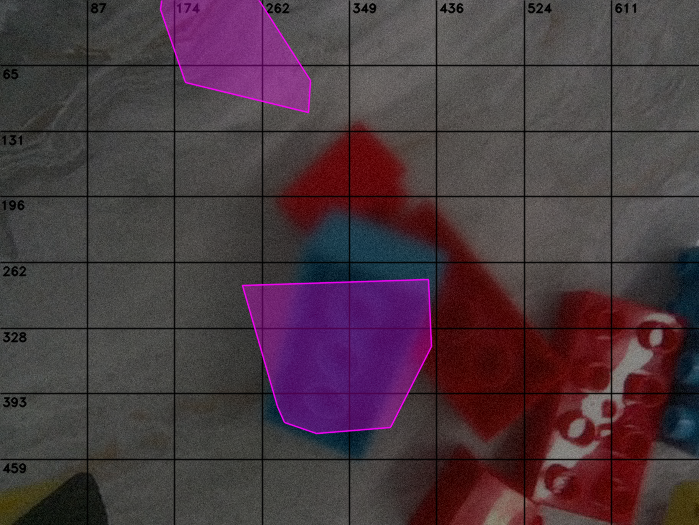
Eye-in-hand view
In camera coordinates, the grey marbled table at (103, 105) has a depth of 19.4 centimeters.
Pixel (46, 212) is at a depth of 19.1 centimeters.
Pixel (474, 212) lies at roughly 19.3 centimeters from the camera.
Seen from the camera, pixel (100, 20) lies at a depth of 19.6 centimeters.
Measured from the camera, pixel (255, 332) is 18.9 centimeters away.
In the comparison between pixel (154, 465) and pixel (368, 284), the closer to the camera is pixel (368, 284).
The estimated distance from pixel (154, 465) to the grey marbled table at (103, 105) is 11.4 centimeters.
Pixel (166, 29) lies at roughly 19.6 centimeters from the camera.
